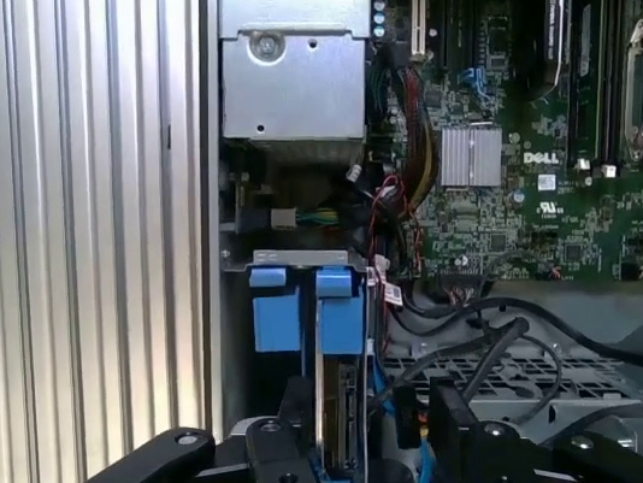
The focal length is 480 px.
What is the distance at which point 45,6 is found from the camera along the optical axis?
0.370 meters

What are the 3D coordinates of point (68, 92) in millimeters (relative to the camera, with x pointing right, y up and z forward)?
(-197, 116, 375)

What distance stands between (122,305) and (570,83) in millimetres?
386

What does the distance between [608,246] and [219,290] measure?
0.301 metres

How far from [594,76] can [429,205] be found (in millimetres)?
143

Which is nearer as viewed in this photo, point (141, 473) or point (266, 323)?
point (141, 473)

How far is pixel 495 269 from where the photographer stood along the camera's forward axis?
358mm

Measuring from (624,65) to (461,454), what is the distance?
34.4cm

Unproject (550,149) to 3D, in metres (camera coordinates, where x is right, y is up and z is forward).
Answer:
(0.171, 0.068, 0.351)

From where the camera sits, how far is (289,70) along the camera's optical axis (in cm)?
21.0

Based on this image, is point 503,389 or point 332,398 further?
point 503,389

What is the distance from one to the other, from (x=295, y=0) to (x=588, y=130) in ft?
0.766

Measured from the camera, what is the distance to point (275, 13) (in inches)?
8.16

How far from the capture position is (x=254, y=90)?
21.0cm

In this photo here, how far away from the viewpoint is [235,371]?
0.254 m

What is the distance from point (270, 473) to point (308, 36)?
0.589 ft

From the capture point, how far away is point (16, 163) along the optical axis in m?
0.380

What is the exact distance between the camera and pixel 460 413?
126mm

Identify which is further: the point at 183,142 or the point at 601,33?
the point at 183,142

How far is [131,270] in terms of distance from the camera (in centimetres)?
38.6

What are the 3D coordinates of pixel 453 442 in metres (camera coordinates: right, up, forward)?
(0.034, -0.053, 0.122)

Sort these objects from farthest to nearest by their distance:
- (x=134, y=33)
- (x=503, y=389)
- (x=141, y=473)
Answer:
(x=134, y=33) > (x=503, y=389) > (x=141, y=473)

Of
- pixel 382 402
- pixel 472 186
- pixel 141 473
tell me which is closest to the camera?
pixel 141 473
